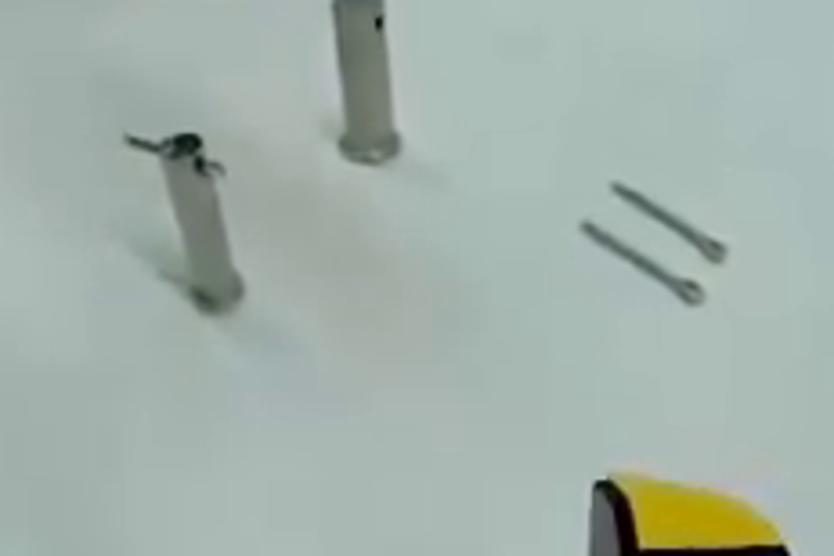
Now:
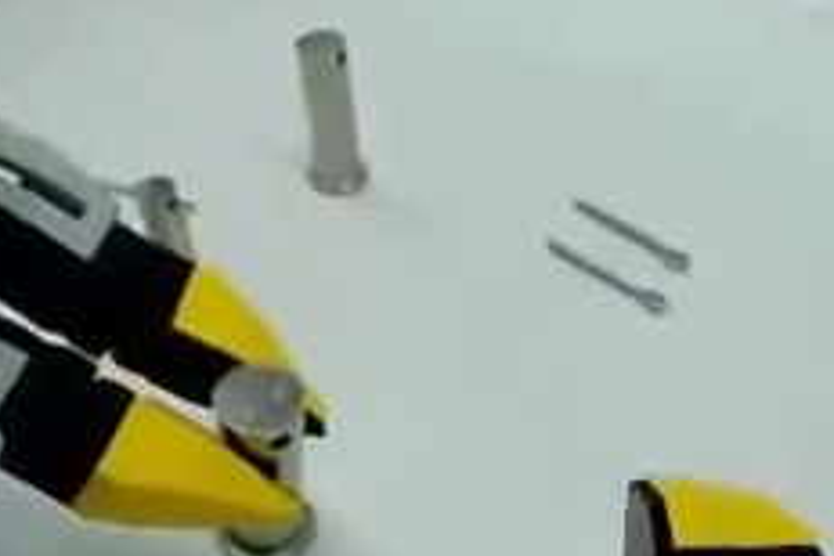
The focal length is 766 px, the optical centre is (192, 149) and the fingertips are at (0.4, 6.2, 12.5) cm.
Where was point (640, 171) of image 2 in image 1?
[678, 156]
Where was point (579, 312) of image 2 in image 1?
[613, 298]
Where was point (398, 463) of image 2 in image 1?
[419, 443]
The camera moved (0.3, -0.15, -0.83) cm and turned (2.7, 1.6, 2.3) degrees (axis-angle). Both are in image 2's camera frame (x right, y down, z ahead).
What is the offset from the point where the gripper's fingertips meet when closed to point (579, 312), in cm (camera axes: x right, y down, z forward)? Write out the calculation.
Same point in image 1: (613, 298)
Lens distortion: too large to triangulate
Depth by eye ~ 22.9 cm
Right of the camera ~ 12.9 cm
Down from the camera ~ 5.4 cm
Offset = (right, down, depth) - fingertips = (12.9, 5.4, 22.9) - (0.4, 6.2, 12.5) = (12.5, -0.8, 10.4) cm
Would the fingertips close on that exact spot? no
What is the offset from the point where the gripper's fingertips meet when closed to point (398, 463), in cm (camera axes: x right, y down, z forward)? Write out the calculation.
Same point in image 1: (419, 443)
Lens distortion: too large to triangulate
Depth by eye ~ 20.1 cm
Right of the camera ~ 5.9 cm
Down from the camera ~ 9.0 cm
Offset = (right, down, depth) - fingertips = (5.9, 9.0, 20.1) - (0.4, 6.2, 12.5) = (5.5, 2.8, 7.6) cm
Would the fingertips close on that exact spot? no
